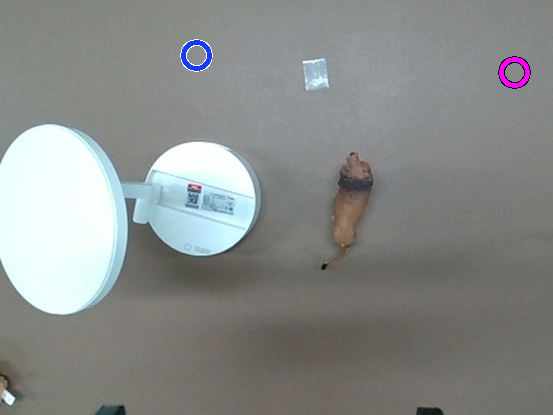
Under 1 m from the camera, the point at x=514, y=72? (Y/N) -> Y
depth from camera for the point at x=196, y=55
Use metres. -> 0.52
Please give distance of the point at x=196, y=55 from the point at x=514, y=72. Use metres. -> 0.33
